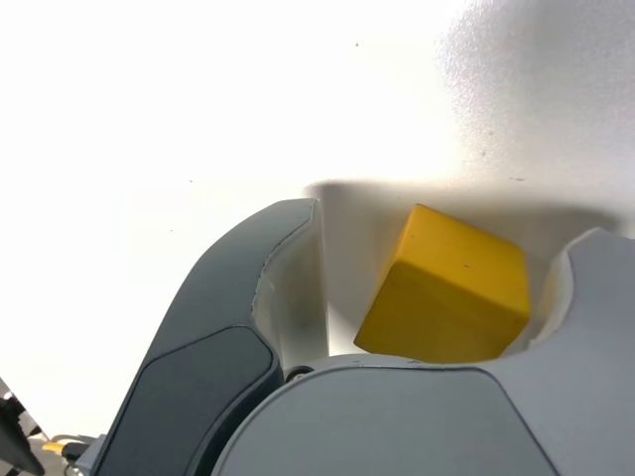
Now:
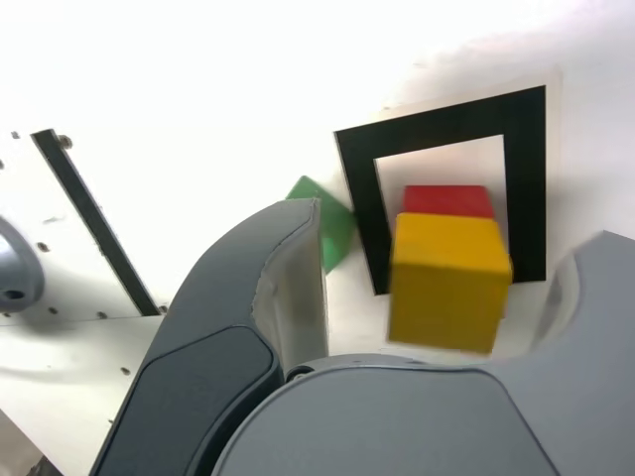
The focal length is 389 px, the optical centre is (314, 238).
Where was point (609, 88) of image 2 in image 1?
out of view
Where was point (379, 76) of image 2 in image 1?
out of view
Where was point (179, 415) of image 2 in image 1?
on the gripper
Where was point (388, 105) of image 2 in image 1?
out of view
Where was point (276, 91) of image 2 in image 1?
out of view
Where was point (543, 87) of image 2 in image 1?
out of view
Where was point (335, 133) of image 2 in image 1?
out of view
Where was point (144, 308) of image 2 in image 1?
out of view
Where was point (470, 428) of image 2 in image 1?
on the gripper
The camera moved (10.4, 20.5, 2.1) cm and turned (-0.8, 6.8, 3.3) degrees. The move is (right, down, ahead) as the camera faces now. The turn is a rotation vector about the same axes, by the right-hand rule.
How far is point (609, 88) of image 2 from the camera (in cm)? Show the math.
Match in image 1: out of view, so can't triangulate
Depth by eye ≈ 16.4 cm
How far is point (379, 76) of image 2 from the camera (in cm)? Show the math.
Match in image 1: out of view, so can't triangulate
Depth by eye ≈ 18.2 cm
